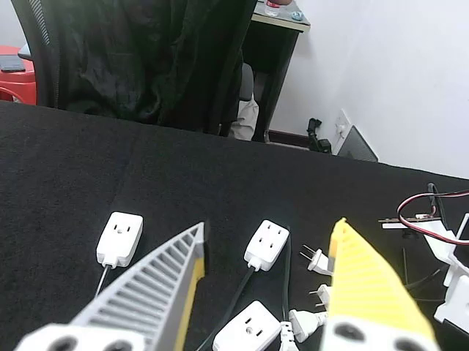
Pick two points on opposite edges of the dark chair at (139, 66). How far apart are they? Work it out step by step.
Real size ≈ 38.7 cm
Endpoints: (34, 66), (241, 66)
Apparent size = 241 − 34 = 207 px
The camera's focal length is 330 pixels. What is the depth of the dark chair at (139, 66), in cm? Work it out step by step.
Distance from the camera = focal length × real size ÷ apparent size = 330 × 38.7 ÷ 207 = 61.7 cm
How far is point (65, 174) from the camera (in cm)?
36.6
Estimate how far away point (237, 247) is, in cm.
33.5
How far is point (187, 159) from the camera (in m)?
0.431
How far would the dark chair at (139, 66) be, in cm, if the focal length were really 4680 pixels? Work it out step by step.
Distance from the camera = focal length × real size ÷ apparent size = 4680 × 38.7 ÷ 207 = 875.0 cm
